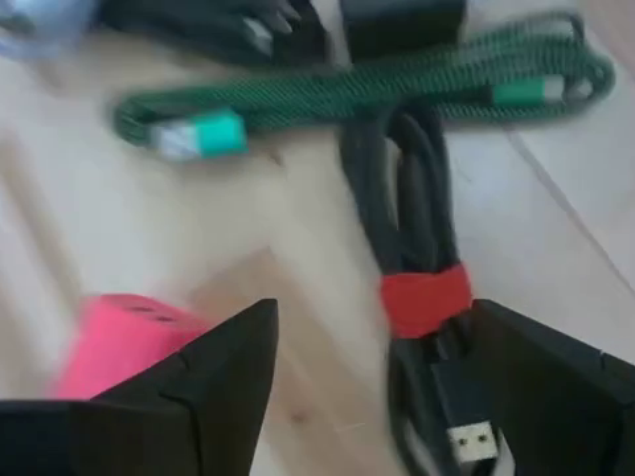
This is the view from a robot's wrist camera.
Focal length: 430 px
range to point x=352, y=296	15.3 cm
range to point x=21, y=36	14.5 cm
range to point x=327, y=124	16.1 cm
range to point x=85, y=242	17.1 cm
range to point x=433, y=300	12.5 cm
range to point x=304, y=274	15.7 cm
